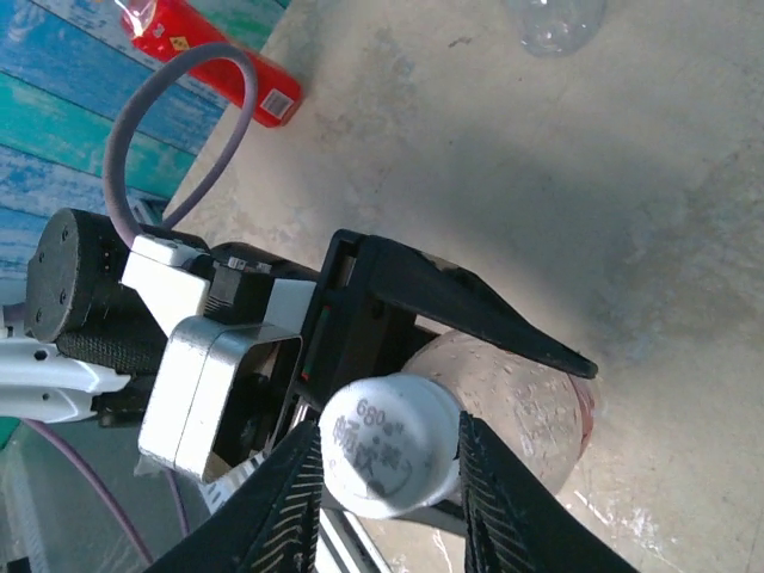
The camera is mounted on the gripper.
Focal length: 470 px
Q: A list sorted from nearest to farthest from the camera puts the small round white plastic cap at 390,426 before the red-label bottle at 162,29. Is that order correct or wrong?
A: correct
Q: To tow the small round white plastic cap at 390,426 farther from the red-label bottle at 162,29, which way should the robot drag it, right or left?
A: right
Q: If this image had been mistakenly mirrored left-to-right, on which side of the red-label bottle at 162,29 would the small round white plastic cap at 390,426 appear, right or left?
A: left
